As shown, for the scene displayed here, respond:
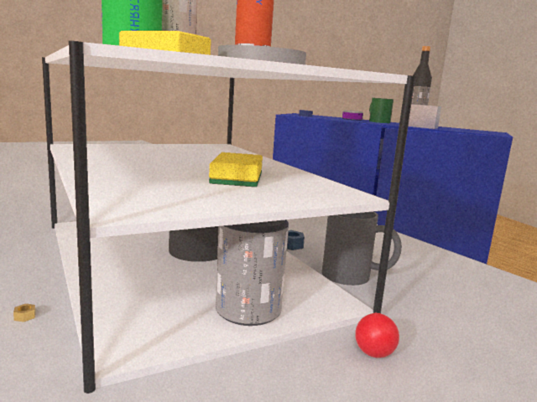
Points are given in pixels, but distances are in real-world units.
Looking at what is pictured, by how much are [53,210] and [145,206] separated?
41.1 centimetres

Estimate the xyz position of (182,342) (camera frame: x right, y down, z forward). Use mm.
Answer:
(-83, 137, 425)

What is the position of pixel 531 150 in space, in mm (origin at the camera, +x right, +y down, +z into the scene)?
(2326, -449, 3888)

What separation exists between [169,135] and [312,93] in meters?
1.457

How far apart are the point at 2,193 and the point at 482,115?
14.552 feet

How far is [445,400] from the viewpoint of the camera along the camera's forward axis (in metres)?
0.382

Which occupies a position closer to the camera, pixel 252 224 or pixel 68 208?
pixel 252 224

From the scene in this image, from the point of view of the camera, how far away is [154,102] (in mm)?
3789

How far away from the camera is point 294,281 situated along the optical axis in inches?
22.72

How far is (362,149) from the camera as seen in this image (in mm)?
1688

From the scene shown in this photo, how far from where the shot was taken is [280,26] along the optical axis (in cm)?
402.5

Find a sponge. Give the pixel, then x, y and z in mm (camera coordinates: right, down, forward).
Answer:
[236,169], at (-37, -36, 498)

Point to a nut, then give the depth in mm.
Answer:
[295,240], 710 mm

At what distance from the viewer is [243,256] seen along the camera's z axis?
17.32 inches

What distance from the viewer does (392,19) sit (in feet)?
14.533

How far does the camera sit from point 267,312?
0.461 metres

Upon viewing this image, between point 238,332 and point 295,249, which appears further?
point 295,249

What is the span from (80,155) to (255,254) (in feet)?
0.640

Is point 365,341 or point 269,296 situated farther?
point 269,296
